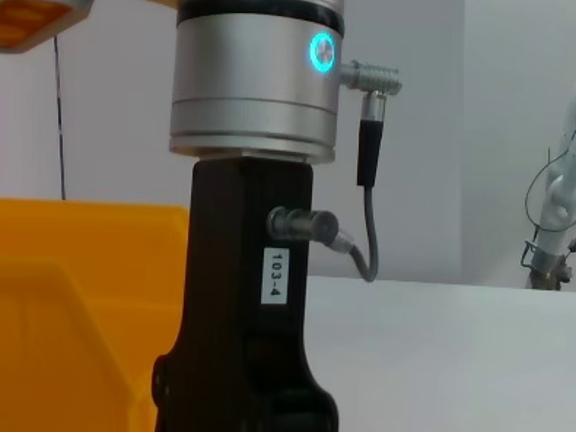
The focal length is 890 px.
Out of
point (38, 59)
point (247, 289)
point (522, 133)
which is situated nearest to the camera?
point (247, 289)

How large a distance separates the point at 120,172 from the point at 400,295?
1.014 feet

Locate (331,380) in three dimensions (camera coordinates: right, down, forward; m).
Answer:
(0.028, 0.105, 0.577)

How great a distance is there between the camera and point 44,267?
0.403m

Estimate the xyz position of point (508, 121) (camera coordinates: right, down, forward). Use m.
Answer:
(0.553, -0.237, 2.238)

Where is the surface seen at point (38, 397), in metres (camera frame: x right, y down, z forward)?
(-0.118, 0.085, 0.426)

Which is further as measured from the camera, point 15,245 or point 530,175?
point 530,175

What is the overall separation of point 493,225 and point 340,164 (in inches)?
62.67

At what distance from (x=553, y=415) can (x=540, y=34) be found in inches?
70.83

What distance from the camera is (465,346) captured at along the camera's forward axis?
2.084ft

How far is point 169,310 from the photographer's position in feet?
1.734

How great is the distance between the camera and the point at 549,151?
222.3 centimetres

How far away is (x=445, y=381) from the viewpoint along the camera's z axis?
0.575m

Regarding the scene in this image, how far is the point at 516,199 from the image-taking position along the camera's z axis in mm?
2273

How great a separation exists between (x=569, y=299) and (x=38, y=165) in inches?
19.63

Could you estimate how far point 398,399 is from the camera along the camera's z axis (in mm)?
547

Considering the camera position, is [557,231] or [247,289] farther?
[557,231]

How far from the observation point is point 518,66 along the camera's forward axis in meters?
2.200

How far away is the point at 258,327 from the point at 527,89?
2.049m

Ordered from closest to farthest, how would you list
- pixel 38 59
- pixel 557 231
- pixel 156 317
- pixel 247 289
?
pixel 247 289, pixel 156 317, pixel 38 59, pixel 557 231

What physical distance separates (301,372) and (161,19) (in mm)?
620

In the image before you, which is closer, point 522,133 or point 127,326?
point 127,326

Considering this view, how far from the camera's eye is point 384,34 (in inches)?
31.37
